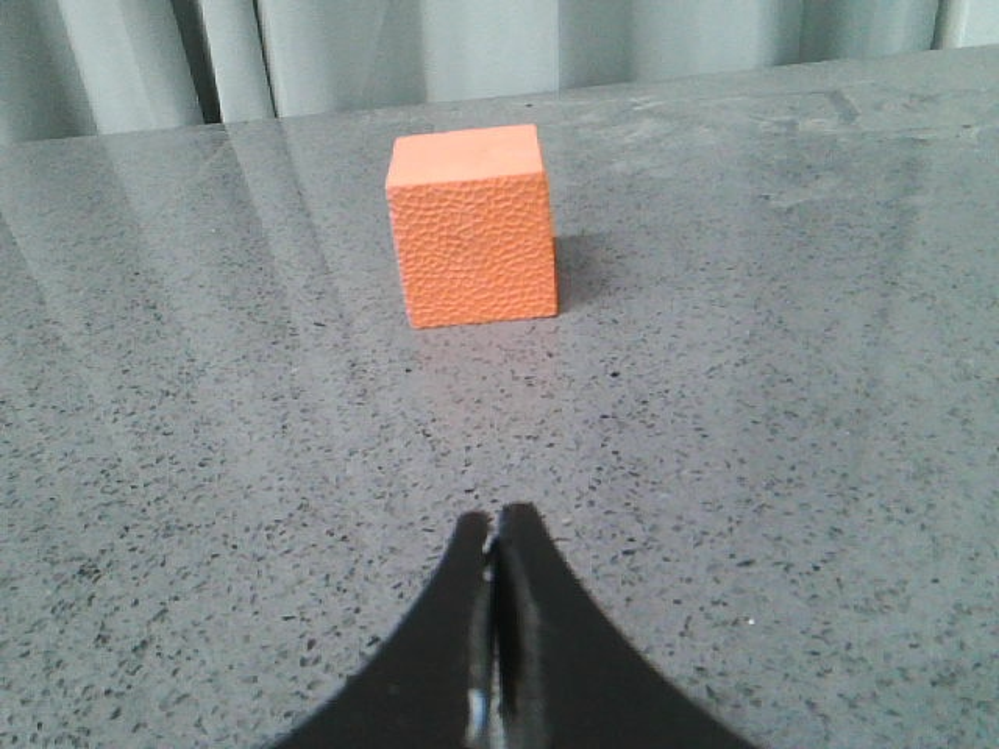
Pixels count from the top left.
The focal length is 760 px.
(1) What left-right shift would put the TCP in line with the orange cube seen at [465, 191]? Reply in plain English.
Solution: 1.2 cm left, more or less.
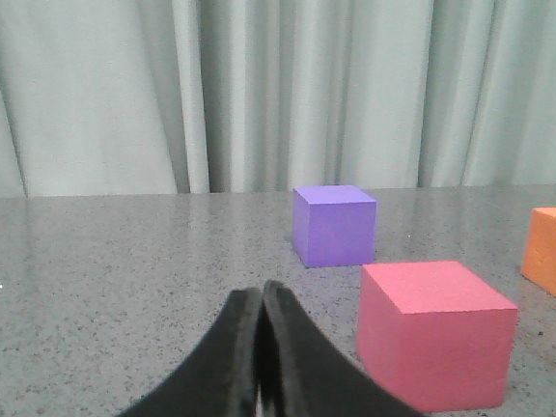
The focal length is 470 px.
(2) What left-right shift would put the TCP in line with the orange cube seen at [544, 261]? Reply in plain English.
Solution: 23.3 cm right, more or less.
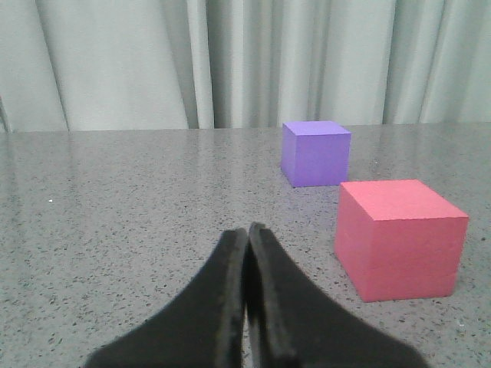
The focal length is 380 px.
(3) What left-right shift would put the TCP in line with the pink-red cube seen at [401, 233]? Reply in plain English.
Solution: 9.7 cm right, more or less.
